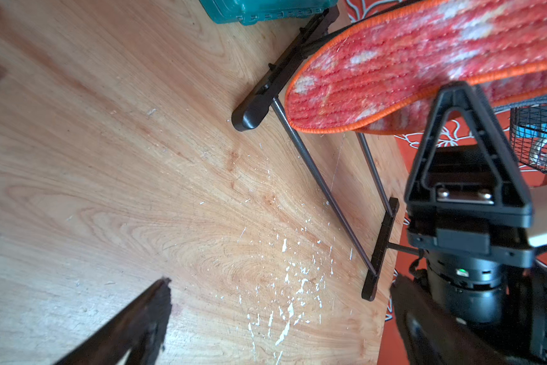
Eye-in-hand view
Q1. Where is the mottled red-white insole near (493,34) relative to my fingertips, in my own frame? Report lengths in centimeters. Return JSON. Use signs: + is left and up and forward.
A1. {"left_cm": -14.6, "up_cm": 9.8, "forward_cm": 10.1}

